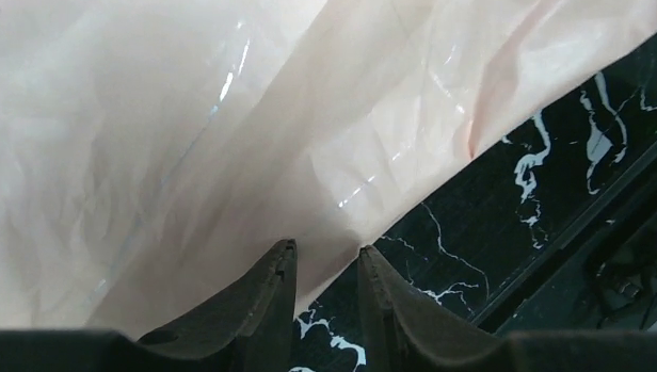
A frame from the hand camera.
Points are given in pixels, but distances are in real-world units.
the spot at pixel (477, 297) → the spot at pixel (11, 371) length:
22 cm.
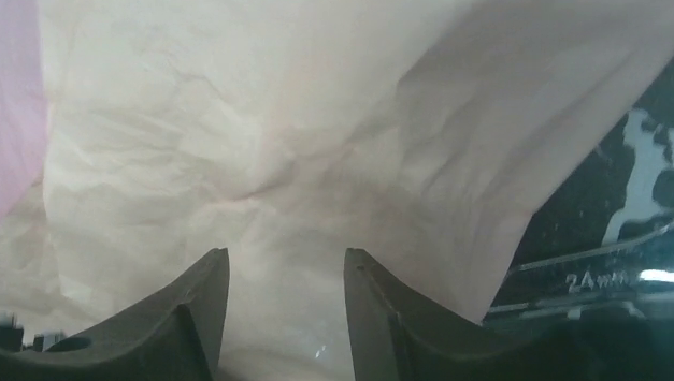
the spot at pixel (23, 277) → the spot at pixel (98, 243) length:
7 cm.
